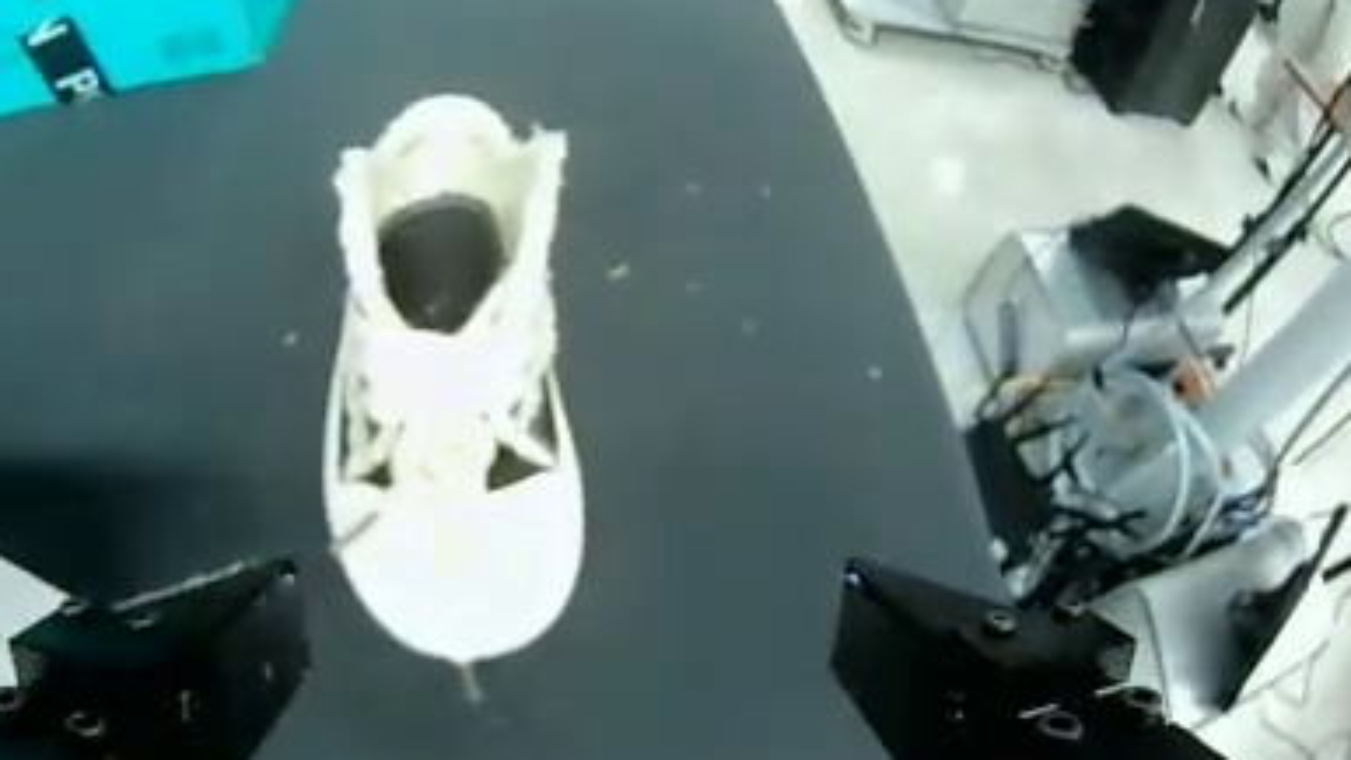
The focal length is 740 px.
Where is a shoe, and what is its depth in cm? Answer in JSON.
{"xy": [446, 372], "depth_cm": 23.8}
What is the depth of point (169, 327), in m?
0.34
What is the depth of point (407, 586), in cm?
23.7
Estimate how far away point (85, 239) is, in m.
0.37
